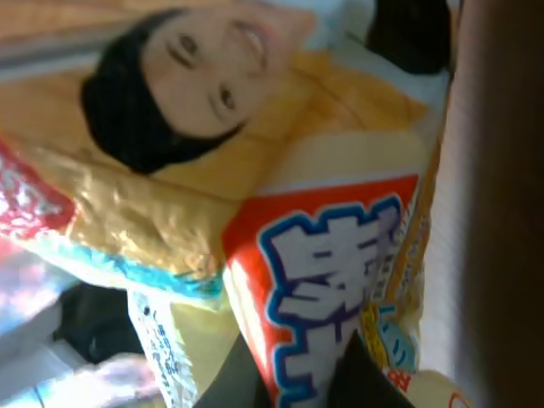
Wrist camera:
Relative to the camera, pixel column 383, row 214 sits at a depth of 6.2 cm.
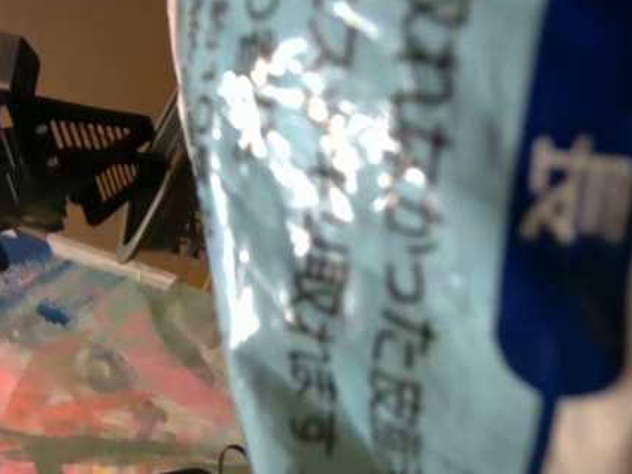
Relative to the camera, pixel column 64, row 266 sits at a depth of 94.1 cm.
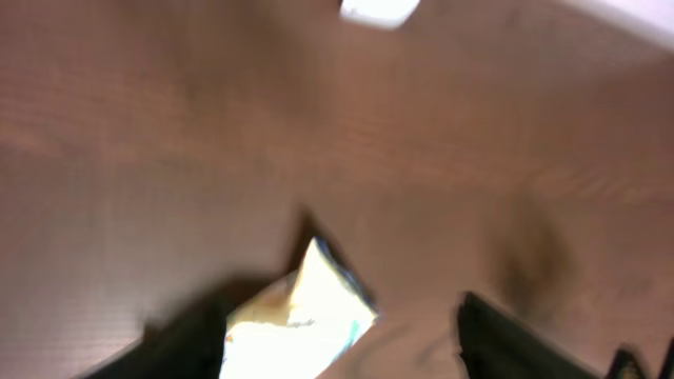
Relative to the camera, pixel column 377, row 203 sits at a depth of 41.7 cm.
